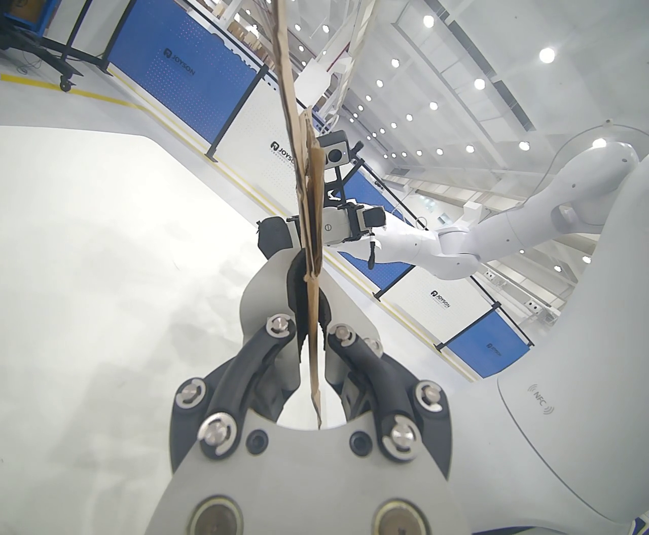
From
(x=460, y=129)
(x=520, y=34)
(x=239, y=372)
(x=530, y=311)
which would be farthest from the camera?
(x=460, y=129)

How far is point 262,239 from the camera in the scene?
0.947ft

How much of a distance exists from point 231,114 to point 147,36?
121.3cm

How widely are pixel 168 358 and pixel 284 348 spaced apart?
218mm

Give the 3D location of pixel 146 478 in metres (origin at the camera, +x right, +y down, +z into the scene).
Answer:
(-0.120, 0.152, 0.165)

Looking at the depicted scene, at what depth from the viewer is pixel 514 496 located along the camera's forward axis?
0.781 ft

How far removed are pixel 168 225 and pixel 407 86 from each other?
6.958m

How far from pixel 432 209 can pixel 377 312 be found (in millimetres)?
4159

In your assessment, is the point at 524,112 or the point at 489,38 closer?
the point at 489,38

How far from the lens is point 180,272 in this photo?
0.345 meters

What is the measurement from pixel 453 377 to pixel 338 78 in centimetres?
657.2

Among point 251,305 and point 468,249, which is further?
point 468,249

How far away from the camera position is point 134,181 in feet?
1.357

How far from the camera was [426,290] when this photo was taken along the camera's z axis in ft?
10.978

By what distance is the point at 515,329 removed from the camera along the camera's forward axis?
3286 millimetres

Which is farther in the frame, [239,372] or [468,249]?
[468,249]

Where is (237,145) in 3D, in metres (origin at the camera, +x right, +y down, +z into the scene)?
(-0.863, -1.492, 2.833)

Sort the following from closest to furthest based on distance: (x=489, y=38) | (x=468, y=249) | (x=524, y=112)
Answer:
(x=468, y=249) → (x=489, y=38) → (x=524, y=112)

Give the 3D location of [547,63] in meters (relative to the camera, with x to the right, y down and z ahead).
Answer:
(3.158, -2.772, 2.808)

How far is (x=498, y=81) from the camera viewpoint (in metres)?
3.706

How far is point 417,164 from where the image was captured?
641.9cm

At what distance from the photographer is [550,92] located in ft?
10.288

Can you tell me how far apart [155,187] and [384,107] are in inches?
281.16
